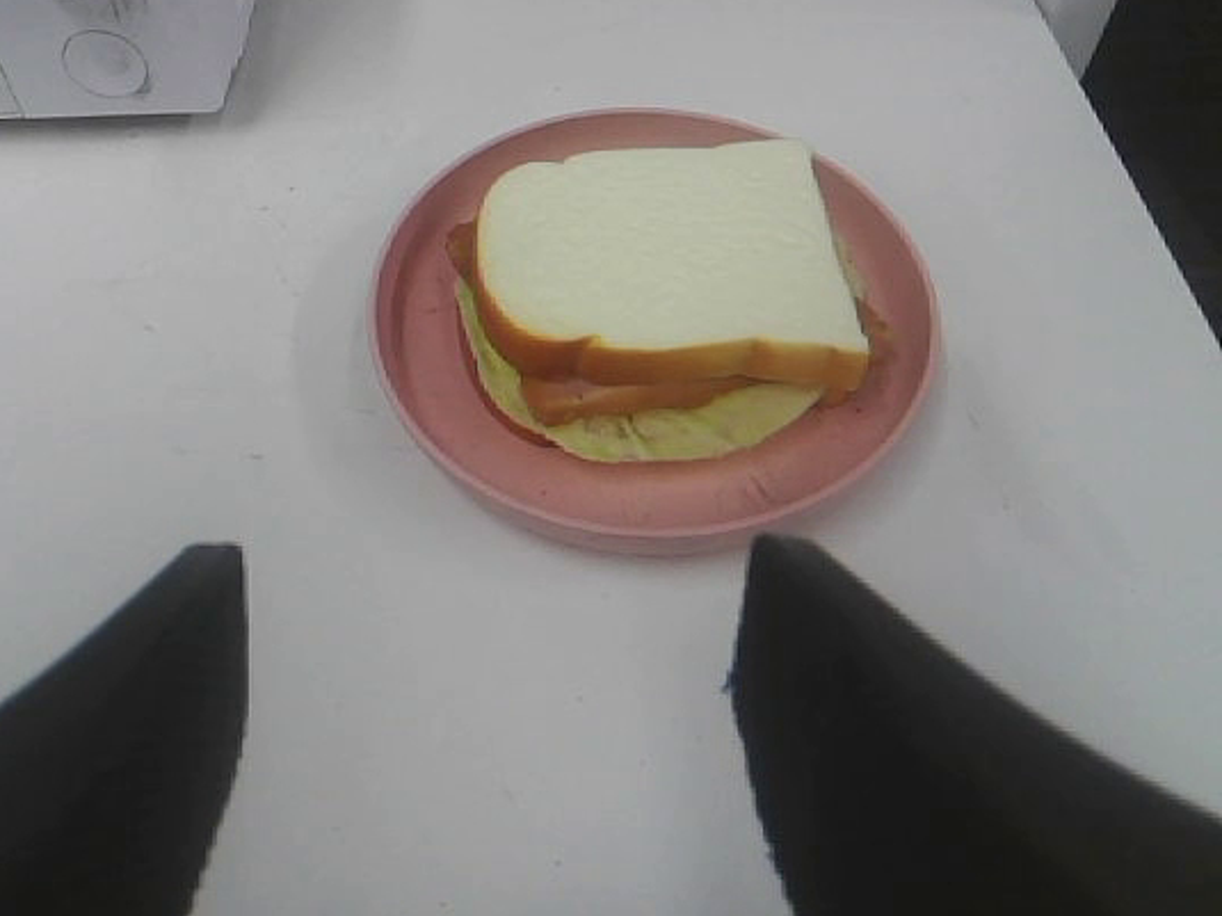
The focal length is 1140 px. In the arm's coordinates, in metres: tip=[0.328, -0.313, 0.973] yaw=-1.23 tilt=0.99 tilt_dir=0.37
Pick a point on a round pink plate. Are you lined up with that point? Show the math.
Round pink plate: at (880, 423)
Spot straight below the gripper: below the picture
Error right in the picture ~ 0.134 m
Error up in the picture ~ 0.163 m
Picture right, in the arm's axes = (cos(yaw), sin(yaw)) = (cos(-1.23), sin(-1.23)) = (0.334, -0.942)
Picture up, in the arm's axes = (-sin(yaw), cos(yaw)) = (0.942, 0.334)
Move = error right * picture right + error up * picture up = 0.134 * (0.334, -0.942) + 0.163 * (0.942, 0.334) = (0.198, -0.072) m
New position = tip + move = (0.328, -0.313) + (0.198, -0.072) = (0.526, -0.385) m
Length of the move = sqrt(0.198**2 + (-0.072)**2) = 0.211 m
Lined up (within 0.02 m)? 0.211 >= 0.02, so no
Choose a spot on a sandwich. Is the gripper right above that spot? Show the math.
Sandwich: at (656, 288)
Spot straight below the gripper: below the picture
Error right in the picture ~ 0.056 m
Error up in the picture ~ 0.199 m
Picture right, in the arm's axes = (cos(yaw), sin(yaw)) = (cos(-1.23), sin(-1.23)) = (0.334, -0.942)
Picture up, in the arm's axes = (-sin(yaw), cos(yaw)) = (0.942, 0.334)
Move = error right * picture right + error up * picture up = 0.056 * (0.334, -0.942) + 0.199 * (0.942, 0.334) = (0.206, 0.014) m
New position = tip + move = (0.328, -0.313) + (0.206, 0.014) = (0.534, -0.299) m
Length of the move = sqrt(0.206**2 + 0.014**2) = 0.206 m
Lined up (within 0.02 m)? 0.206 >= 0.02, so no
